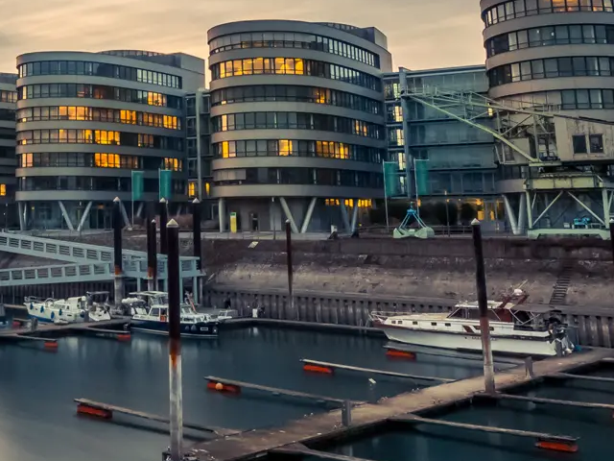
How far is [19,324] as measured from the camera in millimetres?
57483

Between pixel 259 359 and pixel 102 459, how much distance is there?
21.1 metres

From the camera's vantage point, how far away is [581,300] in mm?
56899

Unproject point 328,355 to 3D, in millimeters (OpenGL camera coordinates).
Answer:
(708, -7359, -50800)

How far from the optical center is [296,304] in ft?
210

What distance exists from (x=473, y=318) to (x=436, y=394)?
18.6 m

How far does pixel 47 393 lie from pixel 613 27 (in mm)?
59593

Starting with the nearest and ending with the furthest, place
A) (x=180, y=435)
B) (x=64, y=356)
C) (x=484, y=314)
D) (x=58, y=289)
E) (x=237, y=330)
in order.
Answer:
(x=180, y=435) → (x=484, y=314) → (x=64, y=356) → (x=237, y=330) → (x=58, y=289)

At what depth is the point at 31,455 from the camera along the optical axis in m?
27.4

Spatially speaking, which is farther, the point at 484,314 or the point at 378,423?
the point at 484,314

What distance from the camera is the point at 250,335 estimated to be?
57.9 meters

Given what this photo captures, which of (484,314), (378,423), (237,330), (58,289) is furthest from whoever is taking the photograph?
(58,289)

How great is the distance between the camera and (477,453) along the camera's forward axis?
30681mm

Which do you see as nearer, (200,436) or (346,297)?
(200,436)

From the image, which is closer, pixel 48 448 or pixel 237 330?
pixel 48 448

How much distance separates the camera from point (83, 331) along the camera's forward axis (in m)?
55.1

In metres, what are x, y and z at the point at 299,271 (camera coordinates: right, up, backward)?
(-1.22, -3.23, -67.69)

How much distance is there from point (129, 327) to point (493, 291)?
24.3 metres

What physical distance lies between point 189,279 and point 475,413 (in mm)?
34620

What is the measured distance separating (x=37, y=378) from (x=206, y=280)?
30.0m

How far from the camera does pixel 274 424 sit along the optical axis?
33228 mm

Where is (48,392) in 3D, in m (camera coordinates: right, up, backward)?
(-12.13, -7.65, -37.08)

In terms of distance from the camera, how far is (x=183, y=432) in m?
29.8
